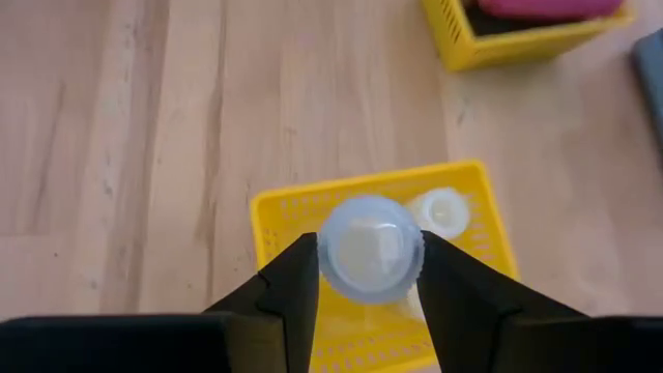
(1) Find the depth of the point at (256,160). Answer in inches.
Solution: Depth: 10.2 in.
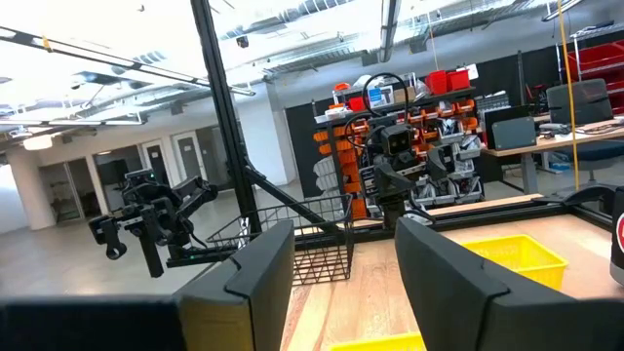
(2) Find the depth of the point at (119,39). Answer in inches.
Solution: Depth: 151.2 in.
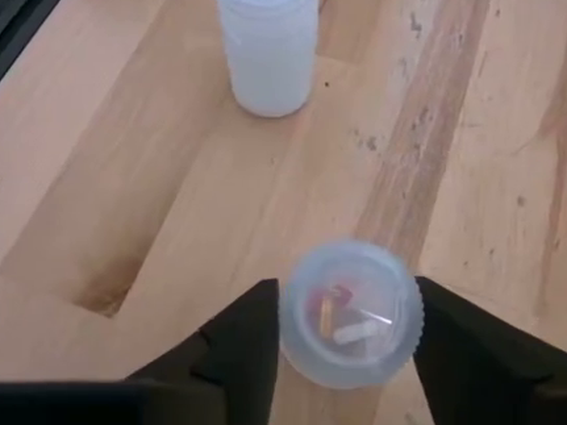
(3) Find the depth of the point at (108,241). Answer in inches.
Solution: Depth: 6.2 in.
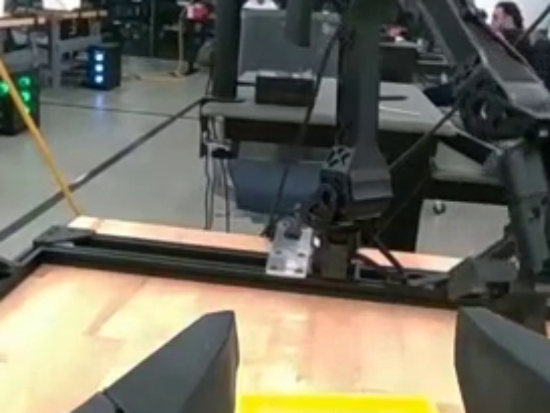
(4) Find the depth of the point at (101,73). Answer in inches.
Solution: Depth: 223.6 in.
